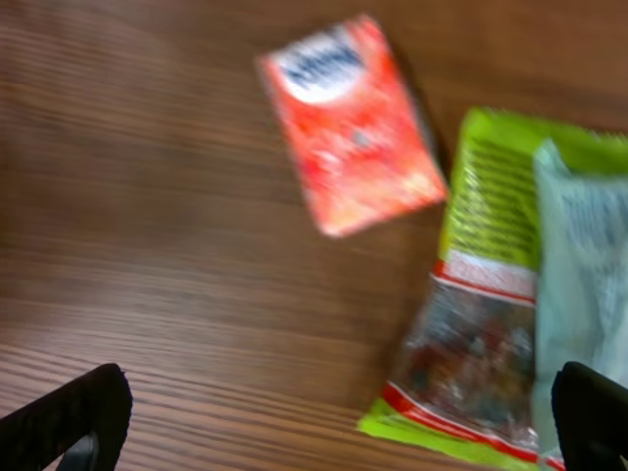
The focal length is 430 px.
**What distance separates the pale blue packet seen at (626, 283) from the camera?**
approx. 15.1 centimetres

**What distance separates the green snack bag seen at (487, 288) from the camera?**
approx. 18.1 centimetres

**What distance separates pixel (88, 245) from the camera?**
approx. 22.3 centimetres

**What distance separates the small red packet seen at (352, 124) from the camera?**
approx. 16.2 centimetres

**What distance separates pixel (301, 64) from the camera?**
approx. 16.1 centimetres

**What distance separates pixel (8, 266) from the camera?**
approx. 23.0 centimetres

